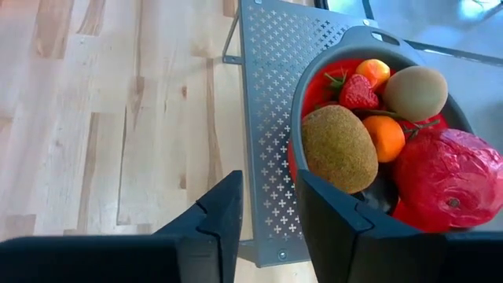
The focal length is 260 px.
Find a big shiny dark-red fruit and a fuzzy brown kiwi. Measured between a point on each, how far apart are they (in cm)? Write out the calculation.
Big shiny dark-red fruit: pixel (448, 177), depth ~ 18.5 cm
Fuzzy brown kiwi: pixel (338, 148), depth ~ 18.7 cm
Offset in the image plane ~ 8.3 cm
Depth offset = 18.7 - 18.5 = 0.2 cm
Straight-line distance = sqrt(offset in the image plane**2 + depth offset**2) = sqrt(8.3**2 + 0.2**2) = 8.3 cm
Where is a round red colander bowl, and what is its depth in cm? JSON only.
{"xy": [345, 47], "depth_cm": 23.4}
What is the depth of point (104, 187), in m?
0.332
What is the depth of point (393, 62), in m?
0.256
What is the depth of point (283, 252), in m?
0.239
